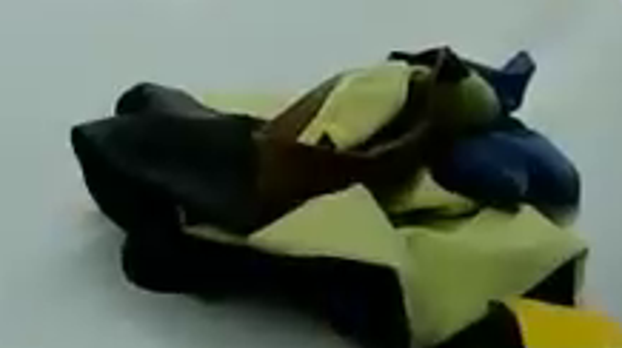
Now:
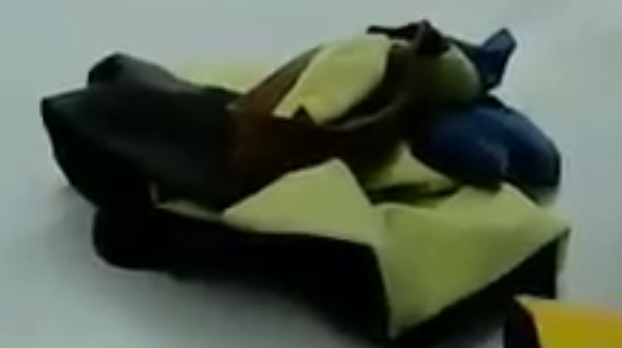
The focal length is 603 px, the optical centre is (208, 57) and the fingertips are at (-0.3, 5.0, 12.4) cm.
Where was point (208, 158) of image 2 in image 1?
[233, 184]
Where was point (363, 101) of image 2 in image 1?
[385, 127]
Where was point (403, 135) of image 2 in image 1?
[424, 160]
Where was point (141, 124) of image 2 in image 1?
[168, 151]
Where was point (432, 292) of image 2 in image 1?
[452, 312]
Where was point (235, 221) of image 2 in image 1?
[261, 244]
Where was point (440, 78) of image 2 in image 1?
[461, 103]
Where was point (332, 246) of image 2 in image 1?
[355, 269]
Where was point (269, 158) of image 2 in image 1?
[293, 184]
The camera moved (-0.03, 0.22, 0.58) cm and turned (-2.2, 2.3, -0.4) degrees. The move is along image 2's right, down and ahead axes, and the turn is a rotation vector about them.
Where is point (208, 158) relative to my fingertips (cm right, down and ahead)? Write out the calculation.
In image 1: (233, 184)
Lens distortion: small
Corrected for the turn = (233, 184) rotated by (2.2, -2.3, 0.4) degrees = (208, 160)
Disparity in y = 160 - 158 = 2 px, too small to triangulate
Depth by eye ≈ 21.1 cm
Right of the camera = (x - centre x) · depth / focal length = (208 - 208) · 21.1 / 603 = 0.0 cm
Down from the camera = (y - centre y) · depth / focal length = (158 - 57) · 21.1 / 603 = 3.5 cm
Offset = (right, down, depth) - fingertips = (0.0, 3.5, 21.1) - (-0.3, 5.0, 12.4) = (0.3, -1.5, 8.7) cm
Would closing now pinch that exact spot? no
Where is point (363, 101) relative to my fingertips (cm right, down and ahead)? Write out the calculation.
In image 1: (385, 127)
Lens distortion: small
Corrected for the turn = (385, 127) rotated by (2.2, -2.3, 0.4) degrees = (358, 104)
Disparity in x = 358 - 363 = -5 px, too small to triangulate
Depth by eye ≈ 22.6 cm
Right of the camera ≈ 6.0 cm
Down from the camera ≈ 1.7 cm
Offset = (right, down, depth) - fingertips = (6.0, 1.7, 22.6) - (-0.3, 5.0, 12.4) = (6.3, -3.3, 10.2) cm
Would closing now pinch that exact spot? no
